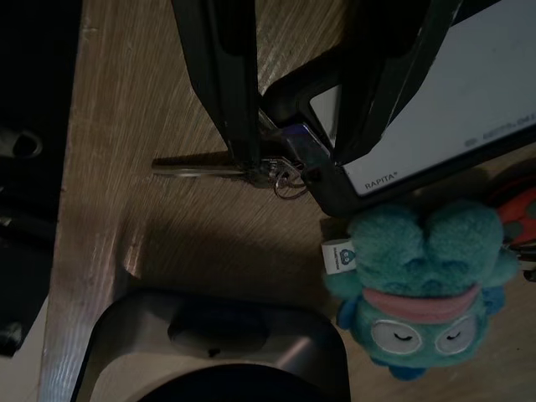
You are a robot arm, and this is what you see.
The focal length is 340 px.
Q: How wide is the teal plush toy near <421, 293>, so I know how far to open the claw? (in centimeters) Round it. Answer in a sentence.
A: Side to side, the width of the teal plush toy near <421, 293> is about 8cm.
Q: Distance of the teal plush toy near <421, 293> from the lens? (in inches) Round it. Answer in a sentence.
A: The distance from the camera to the teal plush toy near <421, 293> is 6in.
